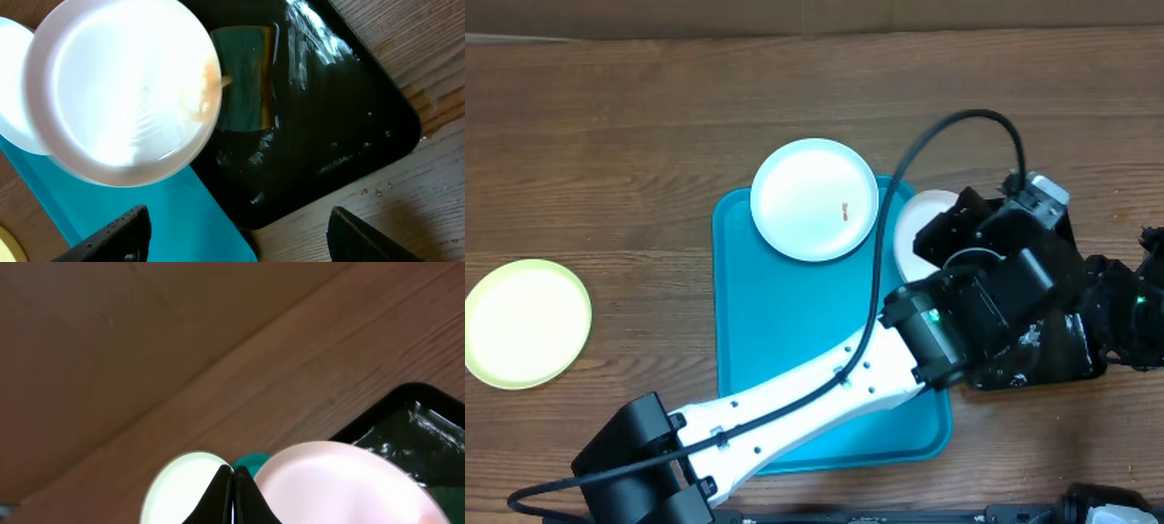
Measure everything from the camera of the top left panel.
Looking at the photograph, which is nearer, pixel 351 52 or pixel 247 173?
pixel 351 52

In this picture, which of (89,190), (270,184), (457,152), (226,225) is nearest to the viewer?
(457,152)

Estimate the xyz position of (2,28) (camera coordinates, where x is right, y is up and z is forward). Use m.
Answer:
(-0.289, 0.129, 0.329)

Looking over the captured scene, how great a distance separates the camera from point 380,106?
218 mm

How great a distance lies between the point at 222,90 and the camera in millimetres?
243

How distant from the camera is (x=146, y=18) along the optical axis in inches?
9.02

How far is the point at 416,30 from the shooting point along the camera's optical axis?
19.7 centimetres

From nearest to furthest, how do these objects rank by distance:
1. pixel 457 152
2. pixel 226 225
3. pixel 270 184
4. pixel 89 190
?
pixel 457 152, pixel 270 184, pixel 226 225, pixel 89 190

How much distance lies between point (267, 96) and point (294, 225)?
0.146 metres

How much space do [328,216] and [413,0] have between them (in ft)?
0.669

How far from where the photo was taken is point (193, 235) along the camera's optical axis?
33.9cm

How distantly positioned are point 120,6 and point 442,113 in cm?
28.3

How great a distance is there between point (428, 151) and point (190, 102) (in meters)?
0.209

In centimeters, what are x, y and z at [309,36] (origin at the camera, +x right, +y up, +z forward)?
(6.8, 8.2, 22.4)

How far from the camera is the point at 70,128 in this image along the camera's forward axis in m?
0.247

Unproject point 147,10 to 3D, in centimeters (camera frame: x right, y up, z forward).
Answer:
(-7.4, 10.5, 22.6)

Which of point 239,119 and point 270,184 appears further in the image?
point 270,184

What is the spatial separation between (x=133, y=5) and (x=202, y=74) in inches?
3.34

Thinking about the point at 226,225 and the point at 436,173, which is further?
the point at 226,225

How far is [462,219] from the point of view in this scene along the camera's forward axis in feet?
0.717

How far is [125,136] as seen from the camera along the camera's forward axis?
25.4 cm

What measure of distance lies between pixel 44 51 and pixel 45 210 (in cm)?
31.8

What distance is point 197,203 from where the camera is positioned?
0.322 meters
